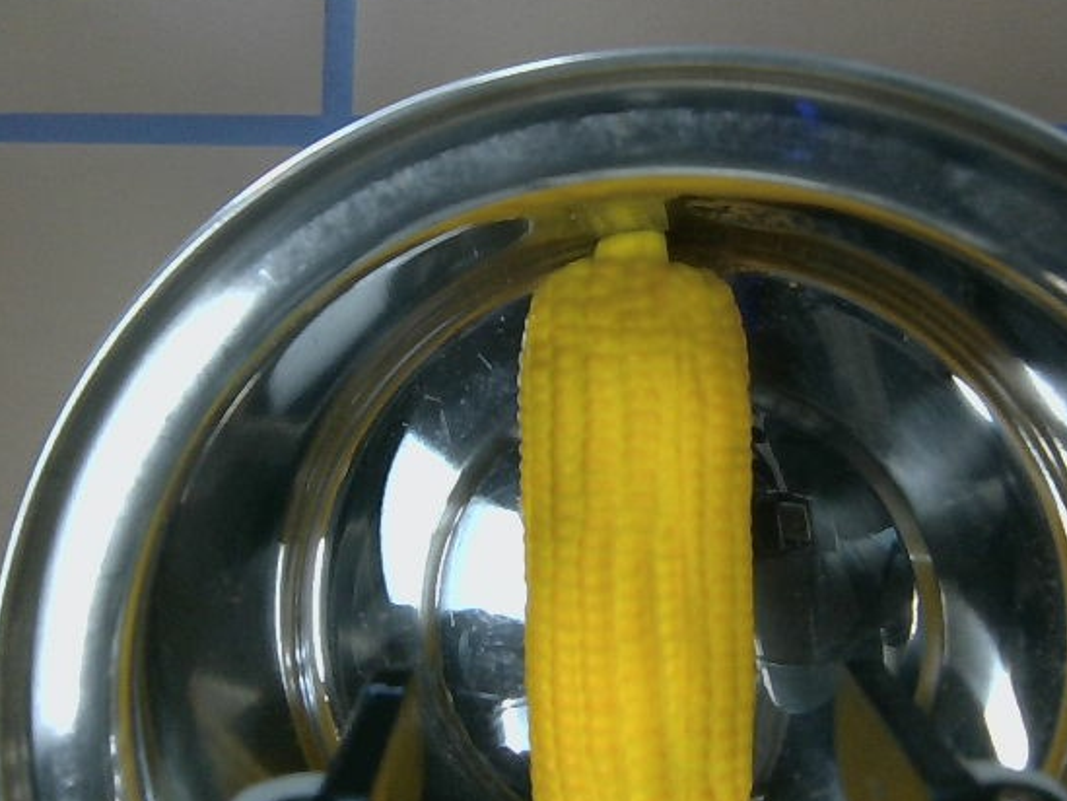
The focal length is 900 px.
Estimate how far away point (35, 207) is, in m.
0.30
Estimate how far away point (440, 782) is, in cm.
24.5
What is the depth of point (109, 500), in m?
0.16
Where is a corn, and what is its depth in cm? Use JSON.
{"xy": [634, 364], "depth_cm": 18.3}
